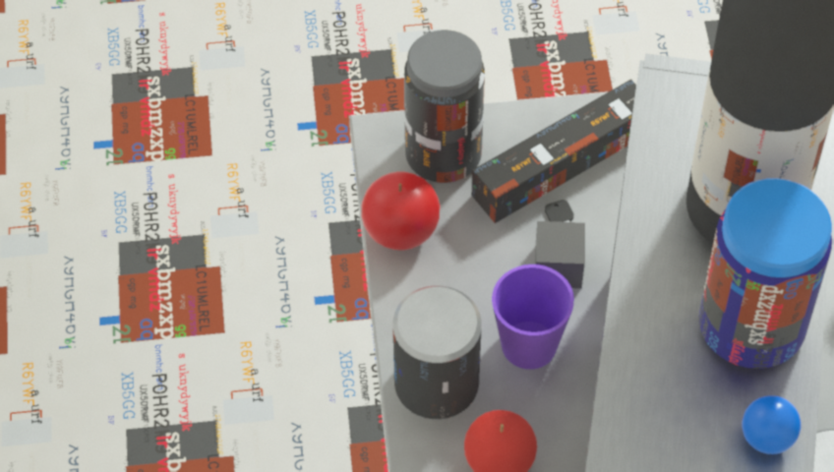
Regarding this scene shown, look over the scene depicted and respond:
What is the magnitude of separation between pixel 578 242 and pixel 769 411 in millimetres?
474

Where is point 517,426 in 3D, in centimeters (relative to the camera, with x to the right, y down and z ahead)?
(8.4, 15.9, 178.8)

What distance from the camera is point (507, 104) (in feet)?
6.67

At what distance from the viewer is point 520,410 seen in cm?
185.7

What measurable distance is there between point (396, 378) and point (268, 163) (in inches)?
48.51

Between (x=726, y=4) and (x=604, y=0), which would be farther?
(x=604, y=0)

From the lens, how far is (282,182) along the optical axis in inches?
118.57

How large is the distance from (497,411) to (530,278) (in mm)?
126

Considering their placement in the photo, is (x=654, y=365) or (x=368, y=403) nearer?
(x=654, y=365)

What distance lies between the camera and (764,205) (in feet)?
4.66

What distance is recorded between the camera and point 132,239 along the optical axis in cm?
296.2

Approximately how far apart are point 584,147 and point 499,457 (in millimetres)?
329

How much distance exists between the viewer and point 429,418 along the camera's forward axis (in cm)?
184.7

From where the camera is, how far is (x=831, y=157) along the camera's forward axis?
63.25 inches

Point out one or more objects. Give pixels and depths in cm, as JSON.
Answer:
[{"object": "key", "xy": [559, 211], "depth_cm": 196.2}, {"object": "can", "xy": [437, 352], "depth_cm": 176.2}]

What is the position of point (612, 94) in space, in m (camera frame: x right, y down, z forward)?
(0.181, -0.131, 1.983)

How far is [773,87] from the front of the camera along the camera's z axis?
1390 mm

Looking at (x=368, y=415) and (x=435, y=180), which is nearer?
(x=435, y=180)
